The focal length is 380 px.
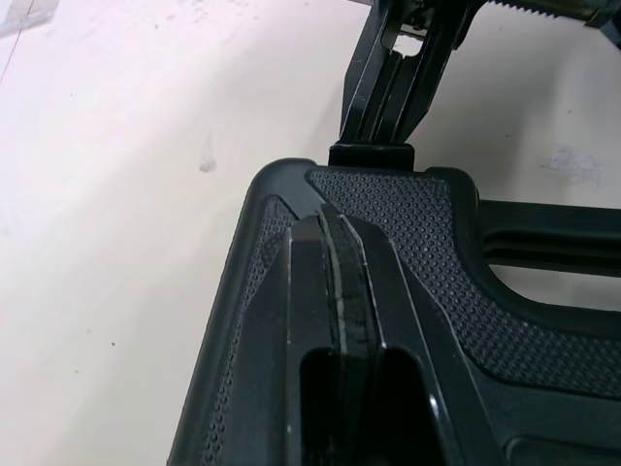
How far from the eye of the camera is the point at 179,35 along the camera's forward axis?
0.226 meters

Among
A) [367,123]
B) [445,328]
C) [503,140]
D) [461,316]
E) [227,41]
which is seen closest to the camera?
[445,328]

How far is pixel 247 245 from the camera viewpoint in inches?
3.86

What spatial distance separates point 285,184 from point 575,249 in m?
0.076

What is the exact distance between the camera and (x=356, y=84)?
11.4cm

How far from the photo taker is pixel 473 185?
0.311 ft

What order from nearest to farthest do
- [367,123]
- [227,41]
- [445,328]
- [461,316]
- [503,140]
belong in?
[445,328]
[461,316]
[367,123]
[503,140]
[227,41]

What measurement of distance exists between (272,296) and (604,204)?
0.134 metres

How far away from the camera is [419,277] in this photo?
0.301ft

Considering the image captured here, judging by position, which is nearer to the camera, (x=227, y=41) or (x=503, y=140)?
(x=503, y=140)

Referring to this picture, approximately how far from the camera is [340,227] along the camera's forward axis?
0.276ft

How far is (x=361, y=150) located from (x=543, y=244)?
0.190 feet

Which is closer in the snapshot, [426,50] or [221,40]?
[426,50]

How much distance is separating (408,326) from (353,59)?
91 millimetres

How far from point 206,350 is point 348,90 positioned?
8.3cm

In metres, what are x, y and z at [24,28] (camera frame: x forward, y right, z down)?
(0.251, -0.190, -0.134)

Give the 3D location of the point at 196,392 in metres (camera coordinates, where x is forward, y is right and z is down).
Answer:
(0.074, -0.022, 0.032)

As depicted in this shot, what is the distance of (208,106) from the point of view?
7.30 inches

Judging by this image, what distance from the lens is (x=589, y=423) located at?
6.5cm

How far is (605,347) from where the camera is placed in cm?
7.0

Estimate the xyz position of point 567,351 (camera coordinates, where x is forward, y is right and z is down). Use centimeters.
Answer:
(7.4, 5.1, 2.4)

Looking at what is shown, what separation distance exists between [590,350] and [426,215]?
0.042 metres

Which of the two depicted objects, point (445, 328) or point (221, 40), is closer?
point (445, 328)
